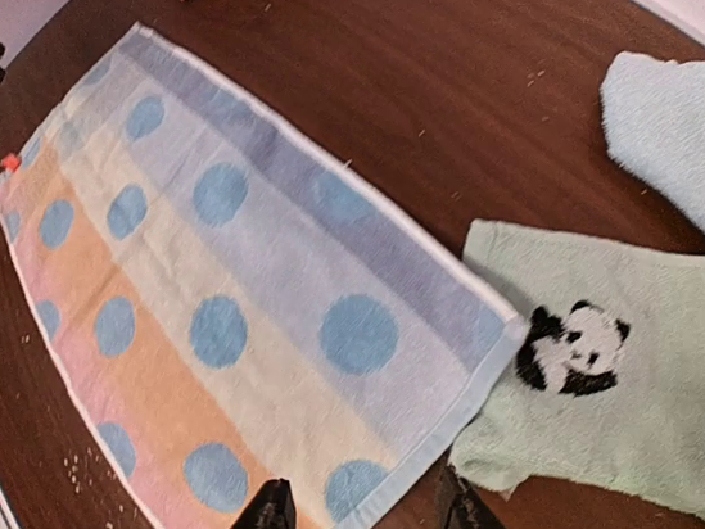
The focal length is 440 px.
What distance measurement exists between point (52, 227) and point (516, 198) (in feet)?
1.249

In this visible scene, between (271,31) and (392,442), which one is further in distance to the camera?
(271,31)

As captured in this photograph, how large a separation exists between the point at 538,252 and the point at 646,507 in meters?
0.162

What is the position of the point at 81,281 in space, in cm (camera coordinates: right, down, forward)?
(-21.7, 1.4, 30.3)

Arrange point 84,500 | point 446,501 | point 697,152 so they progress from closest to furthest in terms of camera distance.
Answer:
point 446,501
point 697,152
point 84,500

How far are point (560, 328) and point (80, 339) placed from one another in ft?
1.077

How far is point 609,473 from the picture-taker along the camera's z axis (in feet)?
0.559

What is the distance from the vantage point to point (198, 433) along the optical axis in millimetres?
246

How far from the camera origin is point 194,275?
10.97 inches

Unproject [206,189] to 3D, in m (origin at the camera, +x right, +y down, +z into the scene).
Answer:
(-0.105, -0.054, 0.297)

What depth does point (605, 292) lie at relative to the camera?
0.654 feet

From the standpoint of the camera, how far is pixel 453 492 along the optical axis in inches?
3.19

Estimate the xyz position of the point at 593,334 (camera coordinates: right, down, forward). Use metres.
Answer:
(0.122, 0.035, 0.196)

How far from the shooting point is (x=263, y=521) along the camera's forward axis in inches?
2.82

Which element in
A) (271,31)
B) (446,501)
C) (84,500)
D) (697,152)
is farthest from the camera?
(271,31)

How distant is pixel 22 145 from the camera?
0.388 metres

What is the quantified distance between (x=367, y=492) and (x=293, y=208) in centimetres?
17.7

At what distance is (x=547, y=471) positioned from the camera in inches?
6.68

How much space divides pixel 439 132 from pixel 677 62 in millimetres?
211

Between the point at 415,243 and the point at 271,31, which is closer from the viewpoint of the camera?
the point at 415,243

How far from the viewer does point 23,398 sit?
28.7cm

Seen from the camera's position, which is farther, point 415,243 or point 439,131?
point 439,131

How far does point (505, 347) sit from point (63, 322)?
0.323 m
